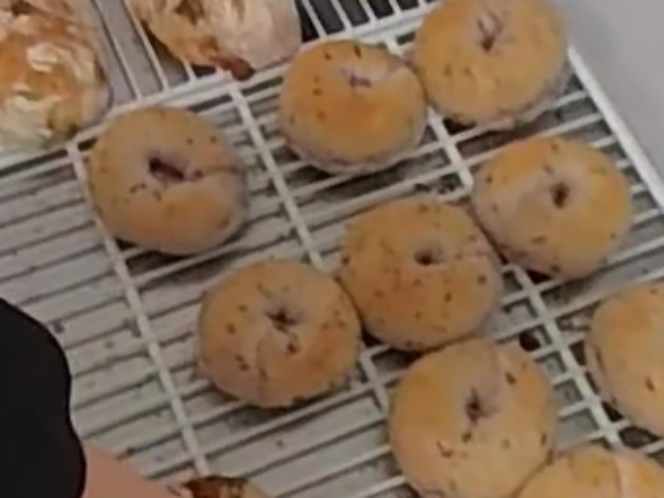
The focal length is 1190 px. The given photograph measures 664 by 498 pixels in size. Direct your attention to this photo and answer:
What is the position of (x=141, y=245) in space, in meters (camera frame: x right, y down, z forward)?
(-0.120, -0.002, 0.742)

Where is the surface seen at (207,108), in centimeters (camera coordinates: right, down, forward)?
(-8.4, -9.5, 80.4)

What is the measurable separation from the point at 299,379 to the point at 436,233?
127 millimetres

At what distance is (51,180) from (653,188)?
1.307ft

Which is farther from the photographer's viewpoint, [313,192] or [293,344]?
[313,192]

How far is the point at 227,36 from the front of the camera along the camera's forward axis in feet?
2.588

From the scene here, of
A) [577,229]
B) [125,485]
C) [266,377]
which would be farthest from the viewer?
[577,229]

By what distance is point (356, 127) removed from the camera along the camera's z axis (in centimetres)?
76.9

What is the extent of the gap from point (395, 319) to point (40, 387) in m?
0.328

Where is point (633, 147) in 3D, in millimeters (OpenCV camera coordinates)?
(204, -69, 823)

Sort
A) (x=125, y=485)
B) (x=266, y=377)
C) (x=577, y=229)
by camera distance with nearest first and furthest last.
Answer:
1. (x=125, y=485)
2. (x=266, y=377)
3. (x=577, y=229)

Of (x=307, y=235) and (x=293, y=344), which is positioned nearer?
(x=293, y=344)

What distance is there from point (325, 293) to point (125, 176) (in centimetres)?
14.3

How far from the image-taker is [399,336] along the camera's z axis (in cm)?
72.7

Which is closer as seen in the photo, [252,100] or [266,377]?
[266,377]

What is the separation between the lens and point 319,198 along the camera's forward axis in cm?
79.6

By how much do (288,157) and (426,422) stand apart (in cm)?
21.1

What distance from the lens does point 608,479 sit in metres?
0.678

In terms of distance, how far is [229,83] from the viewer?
0.803m

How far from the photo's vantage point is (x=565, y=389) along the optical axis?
2.477 ft

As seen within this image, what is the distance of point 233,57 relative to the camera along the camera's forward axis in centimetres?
79.7

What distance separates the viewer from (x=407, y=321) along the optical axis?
72.3 cm

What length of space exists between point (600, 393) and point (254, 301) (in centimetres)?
22.4
